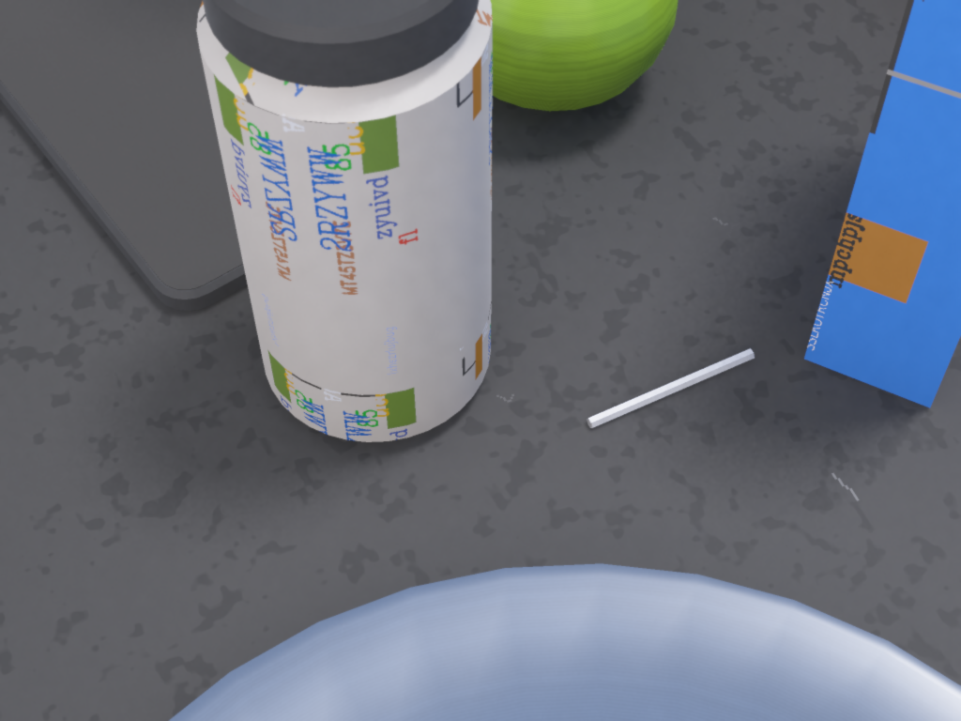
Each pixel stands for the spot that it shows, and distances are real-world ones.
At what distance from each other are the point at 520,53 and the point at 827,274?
0.10m

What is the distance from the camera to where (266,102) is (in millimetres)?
294

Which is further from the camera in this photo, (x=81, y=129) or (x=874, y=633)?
(x=81, y=129)

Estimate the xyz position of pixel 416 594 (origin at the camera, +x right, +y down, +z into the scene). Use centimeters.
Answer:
(-1.5, 5.3, 34.4)

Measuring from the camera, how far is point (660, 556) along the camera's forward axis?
37.2 cm

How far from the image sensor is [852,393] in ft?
1.31

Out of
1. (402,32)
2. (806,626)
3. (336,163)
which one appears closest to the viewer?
(402,32)

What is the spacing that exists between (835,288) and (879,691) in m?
0.10

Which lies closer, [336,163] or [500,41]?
[336,163]

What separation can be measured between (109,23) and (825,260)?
0.23 m

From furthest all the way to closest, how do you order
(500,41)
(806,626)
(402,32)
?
(500,41), (806,626), (402,32)

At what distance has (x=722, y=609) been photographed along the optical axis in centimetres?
34.3

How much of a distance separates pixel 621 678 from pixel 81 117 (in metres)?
0.23

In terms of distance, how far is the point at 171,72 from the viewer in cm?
45.9

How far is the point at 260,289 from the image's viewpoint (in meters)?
0.35

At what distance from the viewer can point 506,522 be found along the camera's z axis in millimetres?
377

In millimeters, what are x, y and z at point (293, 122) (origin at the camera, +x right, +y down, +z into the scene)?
(-36, -46, 294)

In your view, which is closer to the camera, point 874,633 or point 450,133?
point 450,133

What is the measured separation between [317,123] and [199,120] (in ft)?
0.54

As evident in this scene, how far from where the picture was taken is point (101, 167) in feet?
1.43

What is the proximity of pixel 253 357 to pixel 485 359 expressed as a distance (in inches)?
2.52

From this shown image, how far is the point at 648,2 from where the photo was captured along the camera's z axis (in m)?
0.42

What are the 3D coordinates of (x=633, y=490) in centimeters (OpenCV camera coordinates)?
(3.9, 3.3, 38.3)
